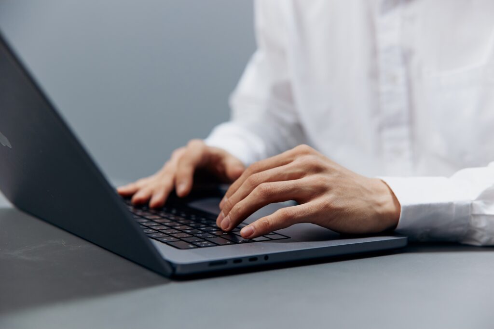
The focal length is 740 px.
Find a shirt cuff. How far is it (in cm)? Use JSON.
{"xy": [430, 207], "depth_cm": 72.3}
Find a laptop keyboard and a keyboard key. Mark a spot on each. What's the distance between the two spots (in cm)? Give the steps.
Laptop keyboard: at (189, 227), depth ~ 70.9 cm
Keyboard key: at (236, 238), depth ~ 65.9 cm
Difference across the image ~ 4.6 cm
Depth difference = 70.9 - 65.9 = 5.0 cm
Distance = sqrt(difference across the image**2 + depth difference**2) = sqrt(4.6**2 + 5.0**2) = 6.8 cm
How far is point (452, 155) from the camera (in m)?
0.987
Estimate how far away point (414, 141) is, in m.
1.068
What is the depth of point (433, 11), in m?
0.996
